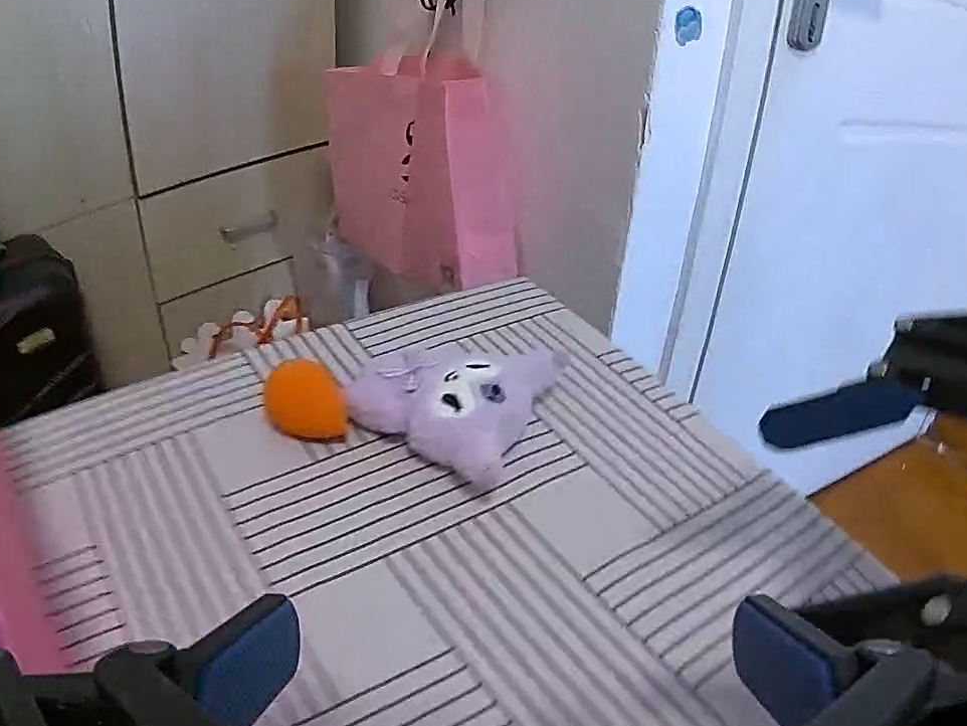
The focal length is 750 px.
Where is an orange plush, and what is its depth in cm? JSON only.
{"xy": [306, 404], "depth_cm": 39.0}
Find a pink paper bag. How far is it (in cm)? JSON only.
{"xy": [417, 137], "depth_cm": 83.5}
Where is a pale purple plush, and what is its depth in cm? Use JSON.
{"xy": [461, 409], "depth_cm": 38.5}
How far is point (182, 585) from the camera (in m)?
0.322
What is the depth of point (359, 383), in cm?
40.6
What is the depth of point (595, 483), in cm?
40.1
